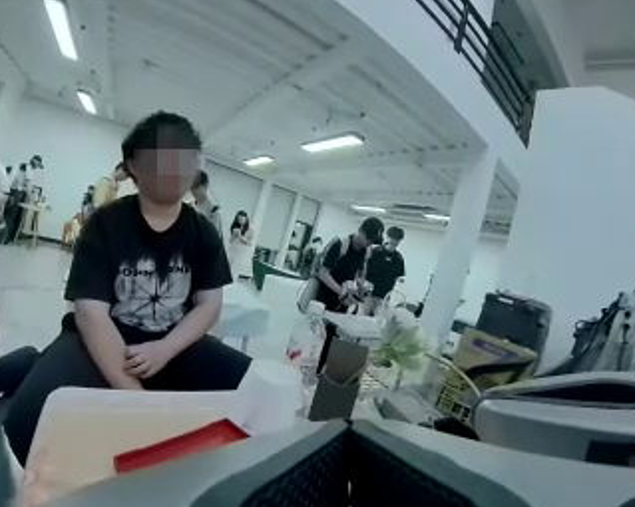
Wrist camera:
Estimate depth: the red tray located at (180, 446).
36.4 cm

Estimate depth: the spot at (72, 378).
57.9 cm

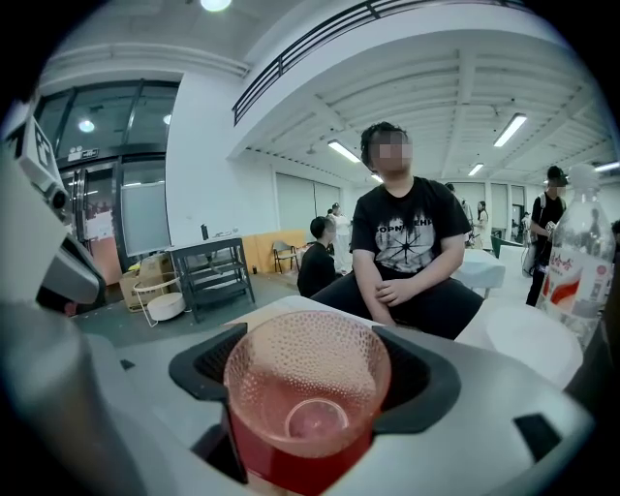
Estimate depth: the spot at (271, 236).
329.3 cm

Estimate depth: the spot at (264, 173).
304.8 cm

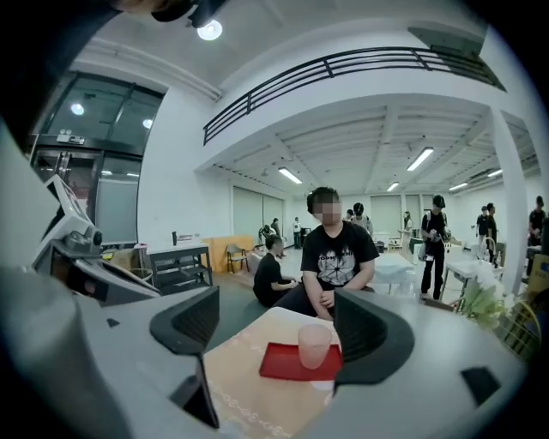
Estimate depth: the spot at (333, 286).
69.9 cm

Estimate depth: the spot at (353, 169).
332.1 cm

